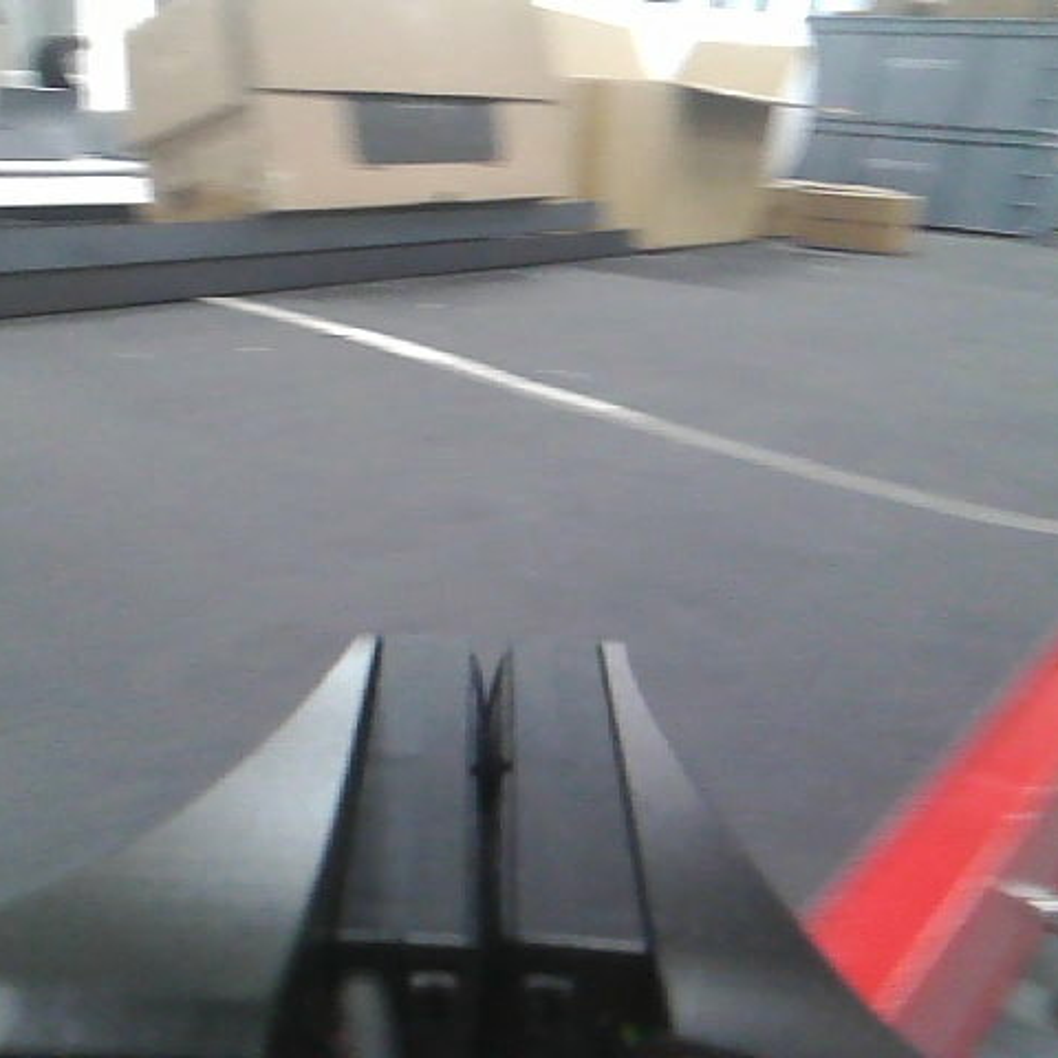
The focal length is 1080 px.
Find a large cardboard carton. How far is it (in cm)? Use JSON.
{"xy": [272, 104], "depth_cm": 111.0}
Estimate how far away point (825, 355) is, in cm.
102.3
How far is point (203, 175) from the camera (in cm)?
123.4
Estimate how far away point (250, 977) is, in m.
0.07
